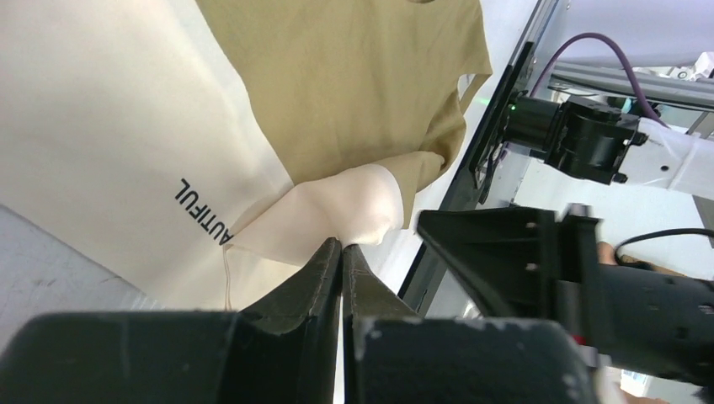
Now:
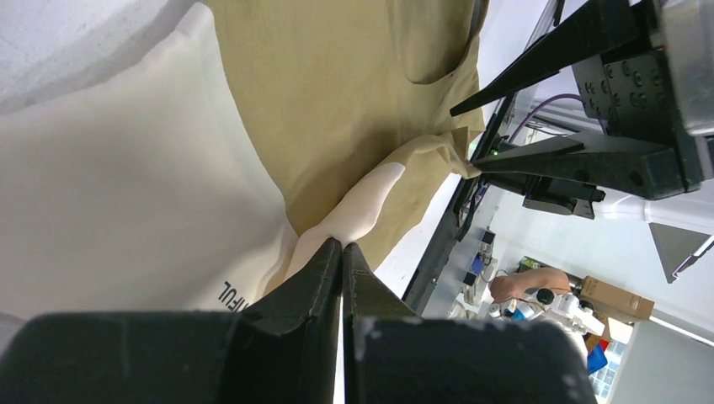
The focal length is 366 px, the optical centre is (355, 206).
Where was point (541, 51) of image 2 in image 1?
out of view
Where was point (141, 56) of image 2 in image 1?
out of view
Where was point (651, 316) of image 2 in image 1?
hidden
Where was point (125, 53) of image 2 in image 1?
out of view
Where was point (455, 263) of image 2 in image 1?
hidden
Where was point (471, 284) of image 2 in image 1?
hidden
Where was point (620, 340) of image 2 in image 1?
hidden
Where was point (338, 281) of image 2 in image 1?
on the gripper
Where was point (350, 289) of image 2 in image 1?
on the gripper
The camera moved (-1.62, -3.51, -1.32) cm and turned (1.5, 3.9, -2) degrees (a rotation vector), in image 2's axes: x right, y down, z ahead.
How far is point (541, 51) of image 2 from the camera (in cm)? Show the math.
Same point in image 1: out of view, so can't triangulate
Estimated depth ≈ 18.3 cm
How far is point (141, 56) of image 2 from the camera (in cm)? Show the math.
Same point in image 1: out of view, so can't triangulate
Estimated depth ≈ 8.2 cm
